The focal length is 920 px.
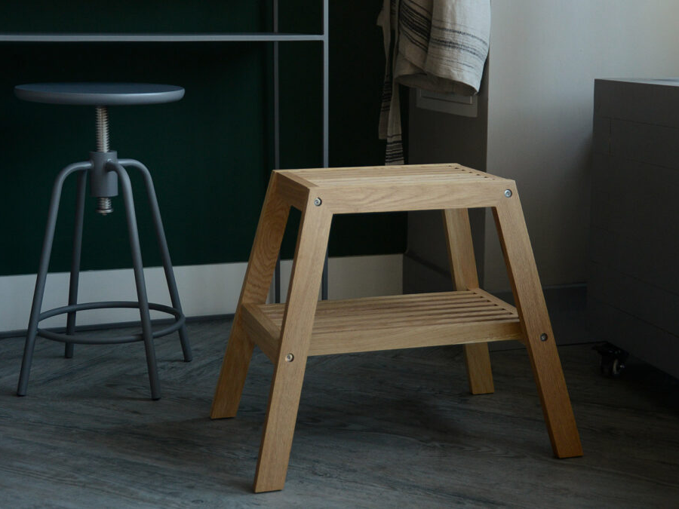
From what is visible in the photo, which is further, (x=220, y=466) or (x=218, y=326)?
(x=218, y=326)

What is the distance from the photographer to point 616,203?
192 cm

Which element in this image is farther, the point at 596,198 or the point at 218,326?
the point at 218,326

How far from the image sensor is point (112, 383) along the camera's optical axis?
77.3 inches

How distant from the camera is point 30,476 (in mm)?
1495

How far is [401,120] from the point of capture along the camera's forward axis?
8.46 ft

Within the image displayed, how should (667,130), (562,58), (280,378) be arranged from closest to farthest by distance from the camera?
1. (280,378)
2. (667,130)
3. (562,58)

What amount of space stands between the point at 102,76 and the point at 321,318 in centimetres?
111

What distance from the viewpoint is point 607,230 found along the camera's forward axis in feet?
6.42

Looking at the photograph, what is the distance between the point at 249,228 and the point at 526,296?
1.14 m

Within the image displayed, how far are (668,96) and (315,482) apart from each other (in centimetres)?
96

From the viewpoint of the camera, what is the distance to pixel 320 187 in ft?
4.64

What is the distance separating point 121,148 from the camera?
238 cm

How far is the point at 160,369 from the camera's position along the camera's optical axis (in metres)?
2.07

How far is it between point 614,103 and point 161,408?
3.64ft

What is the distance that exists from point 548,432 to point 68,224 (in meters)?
1.36

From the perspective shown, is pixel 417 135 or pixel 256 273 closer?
pixel 256 273

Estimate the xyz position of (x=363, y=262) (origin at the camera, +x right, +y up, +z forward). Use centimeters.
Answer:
(7, -2, 261)

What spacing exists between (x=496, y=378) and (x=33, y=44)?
137cm

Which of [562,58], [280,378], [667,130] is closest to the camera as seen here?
[280,378]

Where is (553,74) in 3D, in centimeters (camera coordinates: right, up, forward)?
(50, 42, 216)

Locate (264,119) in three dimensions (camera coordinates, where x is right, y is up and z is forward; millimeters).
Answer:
(-203, 365, 2485)

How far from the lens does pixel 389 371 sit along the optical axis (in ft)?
6.75
